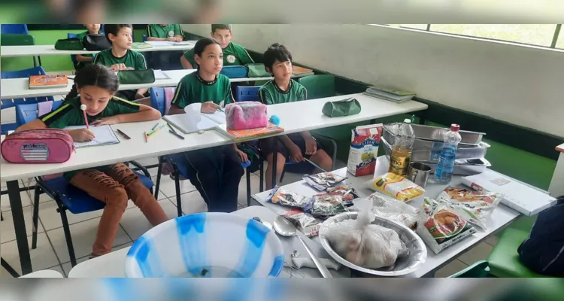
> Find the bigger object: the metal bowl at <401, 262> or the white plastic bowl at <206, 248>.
white plastic bowl
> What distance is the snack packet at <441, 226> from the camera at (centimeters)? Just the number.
154
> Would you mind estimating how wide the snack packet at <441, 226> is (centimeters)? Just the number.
15
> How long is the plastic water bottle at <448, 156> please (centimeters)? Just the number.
23
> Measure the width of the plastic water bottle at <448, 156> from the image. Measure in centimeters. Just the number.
6
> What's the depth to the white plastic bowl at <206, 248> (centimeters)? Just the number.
118
